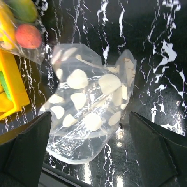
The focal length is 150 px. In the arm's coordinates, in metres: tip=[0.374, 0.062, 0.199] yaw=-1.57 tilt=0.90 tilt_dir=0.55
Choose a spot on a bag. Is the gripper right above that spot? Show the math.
Bag: pixel (88, 107)
Going straight down, the gripper lands at: (123, 101)
Offset right in the picture ≈ -0.042 m
Offset up in the picture ≈ -0.008 m
Picture right, in the arm's axes = (cos(yaw), sin(yaw)) = (cos(-1.57), sin(-1.57)) = (0.001, -1.000)
Picture up, in the arm's axes = (-sin(yaw), cos(yaw)) = (1.000, 0.001)
Move = offset right × picture right + offset up × picture up = -0.042 × (0.001, -1.000) + (-0.008) × (1.000, 0.001) = (-0.008, 0.042) m
Goal = tip + move = (0.374, 0.062) + (-0.008, 0.042) = (0.366, 0.104) m
Length of the move = √((-0.008)² + 0.042²) = 0.043 m
Lined up (within 0.02 m)? 0.043 ≥ 0.02, so no
